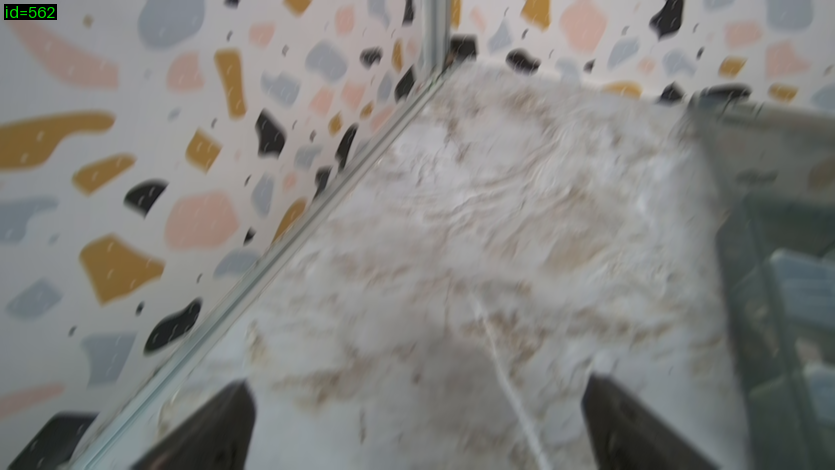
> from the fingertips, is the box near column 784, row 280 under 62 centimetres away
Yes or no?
yes
